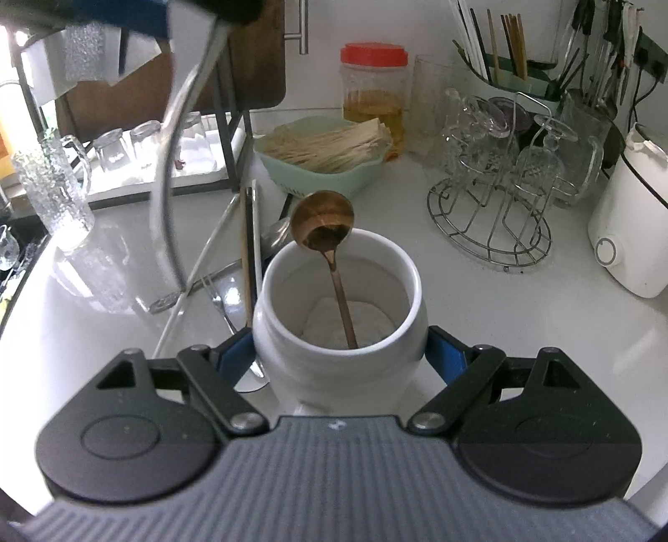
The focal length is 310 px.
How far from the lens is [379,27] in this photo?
14.39 inches

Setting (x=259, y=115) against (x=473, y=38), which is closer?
(x=473, y=38)

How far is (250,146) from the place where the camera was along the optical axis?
0.47m

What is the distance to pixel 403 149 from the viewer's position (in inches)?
17.58

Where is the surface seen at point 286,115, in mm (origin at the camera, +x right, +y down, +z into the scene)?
(-89, -242, 480)

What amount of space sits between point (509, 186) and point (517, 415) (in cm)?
39.8

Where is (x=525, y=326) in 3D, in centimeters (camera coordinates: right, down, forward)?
(17.9, 6.6, 25.1)

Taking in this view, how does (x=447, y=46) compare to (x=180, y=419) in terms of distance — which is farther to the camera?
(x=447, y=46)

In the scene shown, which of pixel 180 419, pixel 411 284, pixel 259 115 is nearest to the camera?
pixel 180 419

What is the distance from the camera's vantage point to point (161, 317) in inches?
9.95

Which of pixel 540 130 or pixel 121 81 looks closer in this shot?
pixel 540 130

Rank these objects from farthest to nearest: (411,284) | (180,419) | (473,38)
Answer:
(473,38) > (411,284) > (180,419)

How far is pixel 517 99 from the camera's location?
1.105 ft

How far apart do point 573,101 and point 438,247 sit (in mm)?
320

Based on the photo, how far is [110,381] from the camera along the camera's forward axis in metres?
0.06

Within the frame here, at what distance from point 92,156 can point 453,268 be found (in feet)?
1.81

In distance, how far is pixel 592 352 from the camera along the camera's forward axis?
224 millimetres

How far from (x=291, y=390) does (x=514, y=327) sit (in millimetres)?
231

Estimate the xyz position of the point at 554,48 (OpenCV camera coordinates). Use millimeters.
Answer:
(383, -371, 350)

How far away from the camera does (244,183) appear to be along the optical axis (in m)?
0.40

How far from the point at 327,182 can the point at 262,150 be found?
99 mm

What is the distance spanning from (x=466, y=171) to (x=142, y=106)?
0.46 meters

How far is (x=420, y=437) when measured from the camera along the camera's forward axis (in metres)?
0.05
